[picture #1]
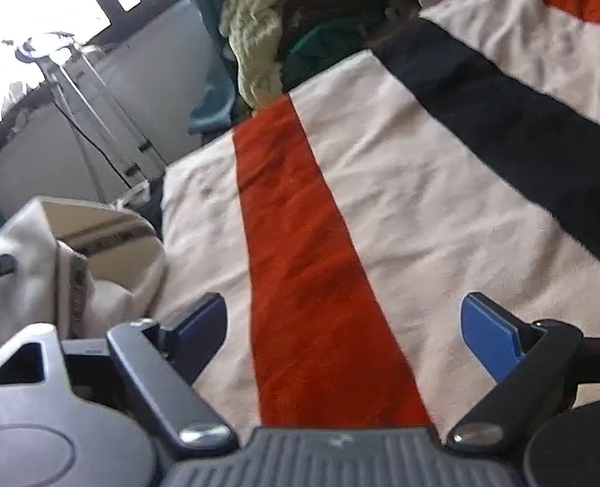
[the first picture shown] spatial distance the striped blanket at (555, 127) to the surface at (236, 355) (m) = 0.282
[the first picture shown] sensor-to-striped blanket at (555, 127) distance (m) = 0.303
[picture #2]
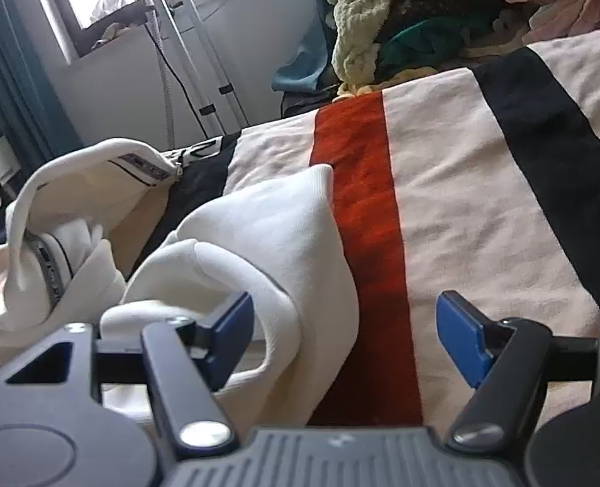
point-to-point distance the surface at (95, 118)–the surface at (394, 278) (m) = 1.804
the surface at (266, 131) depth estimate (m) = 0.619
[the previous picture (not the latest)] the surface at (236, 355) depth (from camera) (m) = 0.305
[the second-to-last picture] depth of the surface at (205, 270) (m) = 0.419
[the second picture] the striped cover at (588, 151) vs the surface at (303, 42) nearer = striped cover at (588, 151)
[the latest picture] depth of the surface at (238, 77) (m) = 1.642
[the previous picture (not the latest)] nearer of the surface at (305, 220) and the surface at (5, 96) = surface at (305, 220)
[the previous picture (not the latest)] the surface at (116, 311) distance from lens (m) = 0.369
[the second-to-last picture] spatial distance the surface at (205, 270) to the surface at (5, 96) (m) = 1.758
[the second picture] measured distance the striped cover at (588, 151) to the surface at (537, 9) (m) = 0.873
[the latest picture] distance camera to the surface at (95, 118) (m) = 1.781
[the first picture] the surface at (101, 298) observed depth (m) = 0.368
